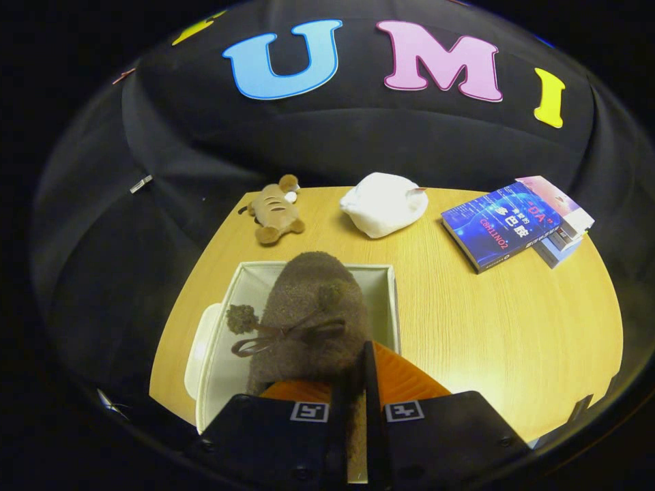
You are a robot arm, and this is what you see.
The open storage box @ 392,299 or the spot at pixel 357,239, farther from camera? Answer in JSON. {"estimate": "spot at pixel 357,239"}
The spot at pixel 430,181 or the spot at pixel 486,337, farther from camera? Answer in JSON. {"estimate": "spot at pixel 430,181"}
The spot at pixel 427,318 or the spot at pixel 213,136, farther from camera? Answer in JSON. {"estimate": "spot at pixel 213,136"}
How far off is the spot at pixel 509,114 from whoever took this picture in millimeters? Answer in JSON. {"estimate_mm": 381}
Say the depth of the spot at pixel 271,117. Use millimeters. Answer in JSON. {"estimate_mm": 553}
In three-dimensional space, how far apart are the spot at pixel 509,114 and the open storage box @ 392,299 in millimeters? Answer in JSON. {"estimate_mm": 721}
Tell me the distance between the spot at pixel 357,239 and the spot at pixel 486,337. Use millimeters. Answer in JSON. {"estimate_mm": 353}
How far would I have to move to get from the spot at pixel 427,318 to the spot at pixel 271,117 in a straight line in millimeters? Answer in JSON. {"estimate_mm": 711}
